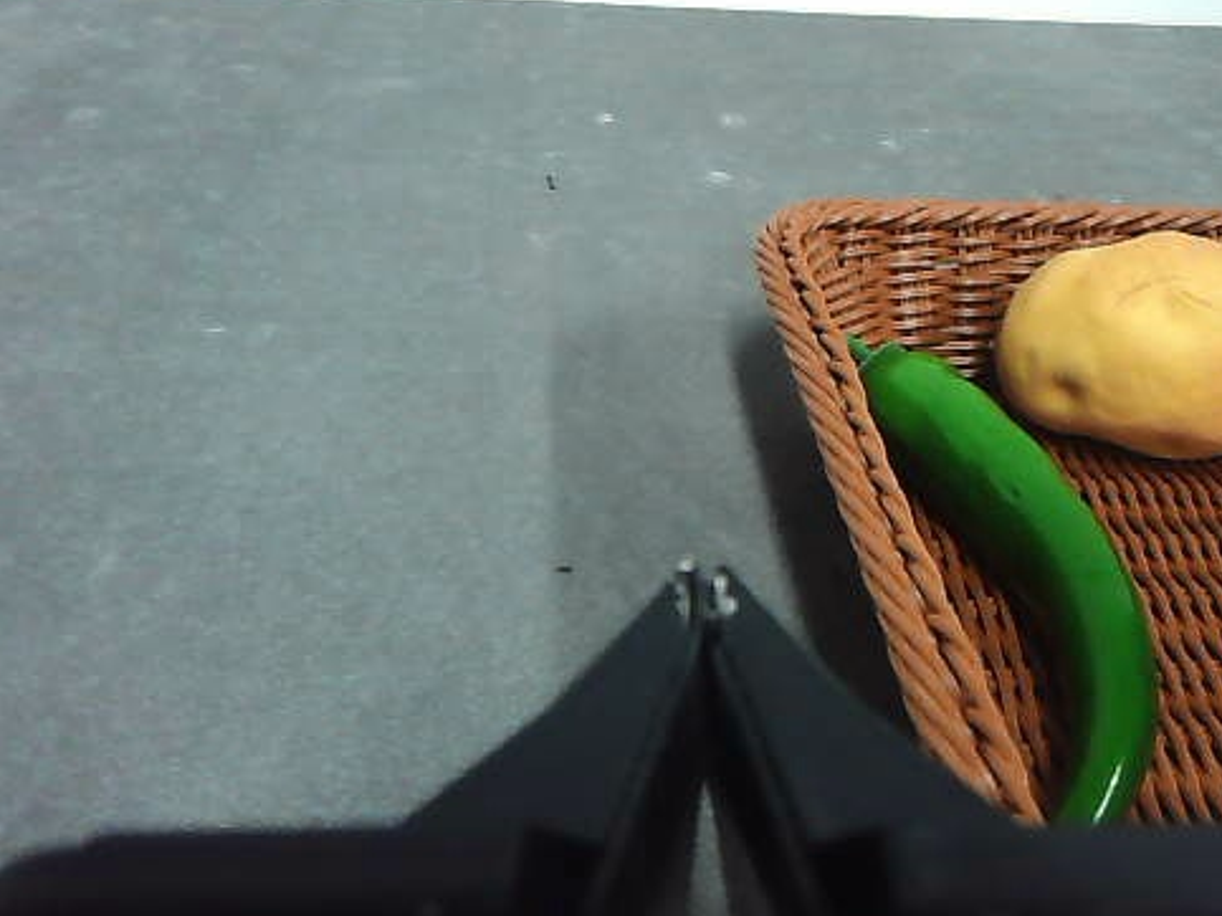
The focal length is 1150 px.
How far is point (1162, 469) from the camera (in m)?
0.34
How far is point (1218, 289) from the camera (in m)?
0.32
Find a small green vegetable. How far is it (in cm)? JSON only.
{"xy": [980, 466], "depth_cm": 29.3}
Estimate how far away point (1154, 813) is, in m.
0.24
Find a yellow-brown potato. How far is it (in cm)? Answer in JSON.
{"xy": [1167, 345], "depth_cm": 31.1}
